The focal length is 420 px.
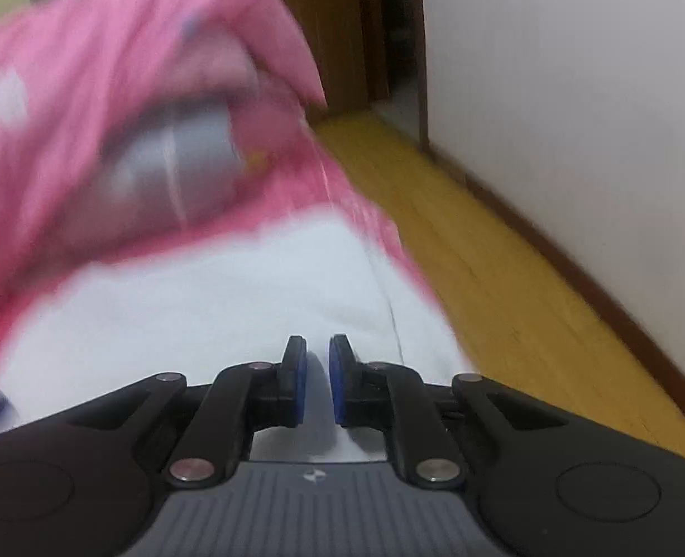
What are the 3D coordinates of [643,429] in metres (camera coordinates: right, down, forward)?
(0.756, 0.388, 0.791)

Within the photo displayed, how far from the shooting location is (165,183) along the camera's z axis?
421 mm

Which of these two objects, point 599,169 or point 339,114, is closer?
point 599,169

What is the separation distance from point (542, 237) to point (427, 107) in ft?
2.577

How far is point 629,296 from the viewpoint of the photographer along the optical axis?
869 mm

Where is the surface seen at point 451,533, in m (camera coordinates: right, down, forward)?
(0.015, 0.034, 0.046)

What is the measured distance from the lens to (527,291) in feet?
3.934

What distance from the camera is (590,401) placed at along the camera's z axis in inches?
34.67

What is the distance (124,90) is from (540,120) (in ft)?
3.415

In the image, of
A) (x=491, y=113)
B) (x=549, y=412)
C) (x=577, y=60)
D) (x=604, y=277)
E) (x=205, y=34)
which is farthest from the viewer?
(x=491, y=113)

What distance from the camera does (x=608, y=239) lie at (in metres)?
0.899

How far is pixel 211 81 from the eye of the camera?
1.404 ft

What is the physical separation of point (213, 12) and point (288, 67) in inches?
5.23

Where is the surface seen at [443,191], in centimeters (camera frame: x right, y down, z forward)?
(41.9, -35.4, 165.9)

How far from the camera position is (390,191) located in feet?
5.609

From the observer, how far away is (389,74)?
2290 millimetres

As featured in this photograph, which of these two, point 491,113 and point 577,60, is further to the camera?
point 491,113

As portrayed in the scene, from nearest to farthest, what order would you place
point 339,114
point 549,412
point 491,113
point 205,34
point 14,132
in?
point 549,412 < point 14,132 < point 205,34 < point 491,113 < point 339,114

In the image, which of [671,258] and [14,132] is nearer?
[14,132]

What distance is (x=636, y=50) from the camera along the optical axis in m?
0.606

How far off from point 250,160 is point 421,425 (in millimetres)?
500

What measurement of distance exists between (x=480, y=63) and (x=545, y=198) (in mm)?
485

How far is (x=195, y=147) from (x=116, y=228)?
0.132 meters
